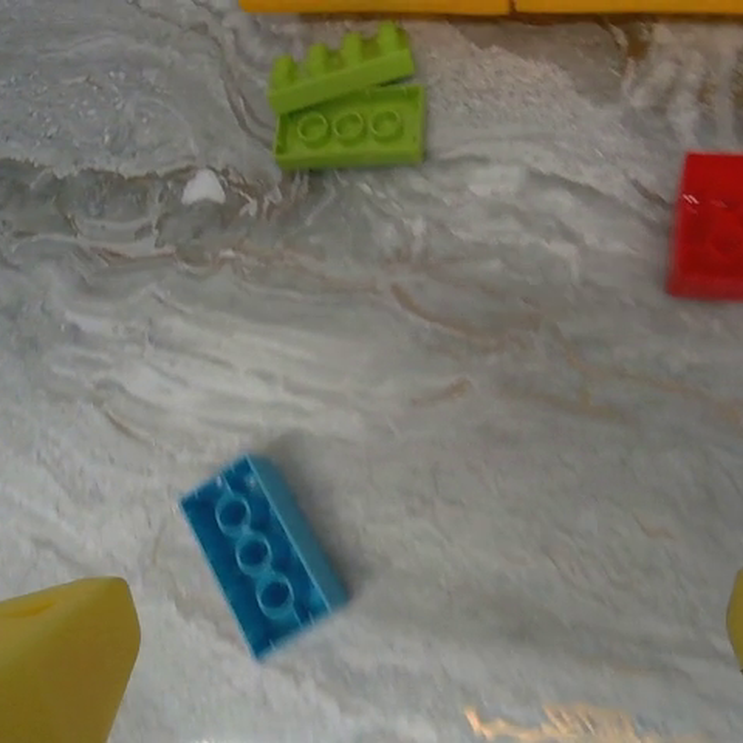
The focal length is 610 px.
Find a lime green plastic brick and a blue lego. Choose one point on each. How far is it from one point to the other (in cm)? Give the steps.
Lime green plastic brick: at (364, 62), depth ~ 24.9 cm
Blue lego: at (274, 573), depth ~ 20.7 cm
Offset in the image plane ~ 19.9 cm
Depth offset = 24.9 - 20.7 = 4.2 cm
Distance = sqrt(offset in the image plane**2 + depth offset**2) = sqrt(19.9**2 + 4.2**2) = 20.3 cm
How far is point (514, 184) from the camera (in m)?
0.25
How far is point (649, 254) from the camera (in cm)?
23.1
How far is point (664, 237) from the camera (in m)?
0.23
